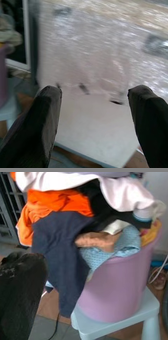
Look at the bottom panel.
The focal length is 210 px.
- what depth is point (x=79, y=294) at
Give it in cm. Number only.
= 43.1
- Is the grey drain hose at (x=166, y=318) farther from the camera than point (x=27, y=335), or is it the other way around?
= grey drain hose at (x=166, y=318)
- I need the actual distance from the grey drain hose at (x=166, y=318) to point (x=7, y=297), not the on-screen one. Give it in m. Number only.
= 0.973
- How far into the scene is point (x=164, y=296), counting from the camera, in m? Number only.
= 1.001
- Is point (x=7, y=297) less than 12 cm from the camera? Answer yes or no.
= yes
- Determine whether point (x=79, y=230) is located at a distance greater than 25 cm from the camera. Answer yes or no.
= yes
